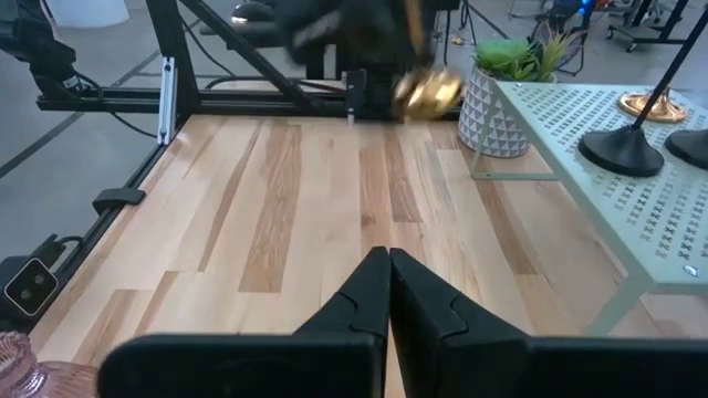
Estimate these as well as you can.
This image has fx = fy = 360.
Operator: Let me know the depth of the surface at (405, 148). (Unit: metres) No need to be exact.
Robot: 0.61 metres
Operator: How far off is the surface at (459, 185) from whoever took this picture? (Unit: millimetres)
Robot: 539 millimetres
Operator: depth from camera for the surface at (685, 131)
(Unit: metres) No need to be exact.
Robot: 0.35 metres
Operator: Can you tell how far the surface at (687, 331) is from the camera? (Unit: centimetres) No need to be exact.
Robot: 37 centimetres
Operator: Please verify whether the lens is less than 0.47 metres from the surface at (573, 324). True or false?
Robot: true
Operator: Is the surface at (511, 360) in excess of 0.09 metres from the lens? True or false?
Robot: false
